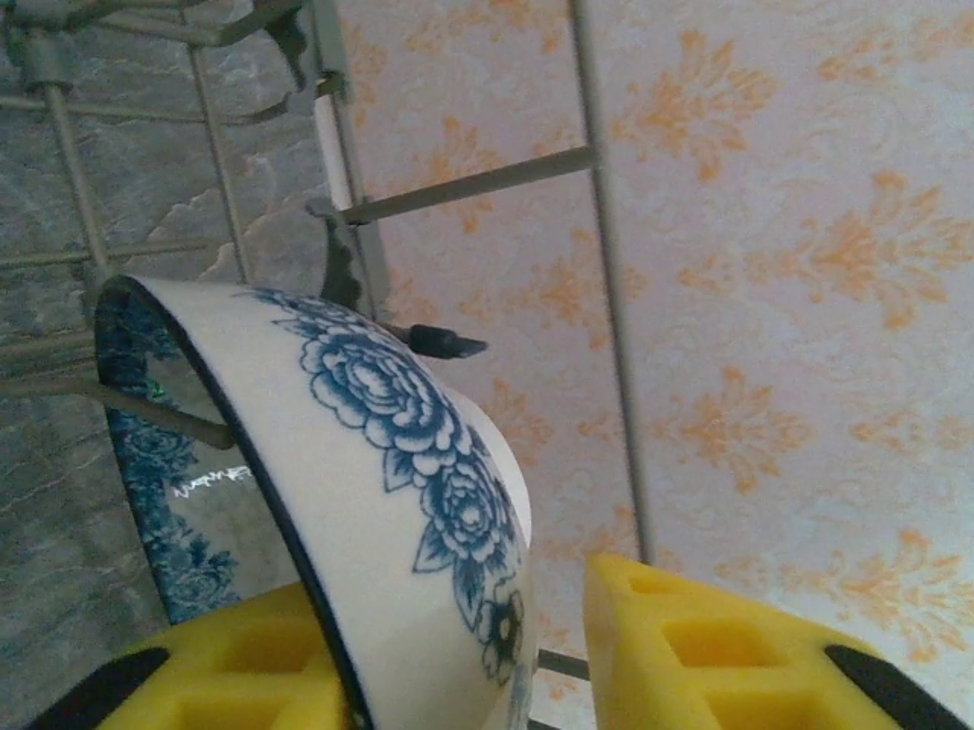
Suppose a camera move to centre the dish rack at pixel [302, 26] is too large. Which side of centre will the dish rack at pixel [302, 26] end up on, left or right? Right.
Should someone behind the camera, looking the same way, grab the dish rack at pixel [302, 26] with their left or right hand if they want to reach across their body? Right.
